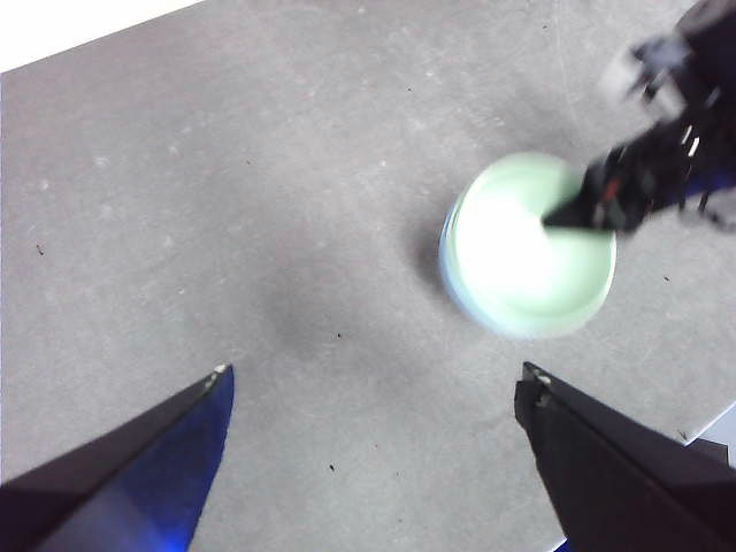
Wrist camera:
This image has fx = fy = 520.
The point at column 343, row 58 or the point at column 424, row 416: which one is farther away from the camera?
A: the point at column 424, row 416
B: the point at column 343, row 58
B: the point at column 343, row 58

The point at column 18, row 62 or the point at column 153, row 368: which one is farther away from the camera?
A: the point at column 18, row 62
B: the point at column 153, row 368
A: the point at column 18, row 62

Could you estimate how far the point at column 508, row 123 is from the camera?
A: 0.959 m
B: 0.656 m
C: 0.449 m
D: 1.401 m
B: 0.656 m

What is the distance between the camera and the point at column 391, row 143?
A: 0.378 m
B: 0.635 m
C: 1.068 m
B: 0.635 m

Calculate the distance from the point at column 343, row 58 to the point at column 391, row 143.
A: 0.225 m
B: 0.158 m
C: 0.111 m
D: 0.078 m
B: 0.158 m

Please report the distance between the lens and the point at column 545, row 85.
A: 0.319 m
B: 1.485 m
C: 0.689 m
C: 0.689 m

Distance between the point at column 424, row 416 and the point at column 153, row 368 please
A: 0.259 m
B: 1.203 m
C: 0.120 m
D: 0.558 m
A: 0.259 m

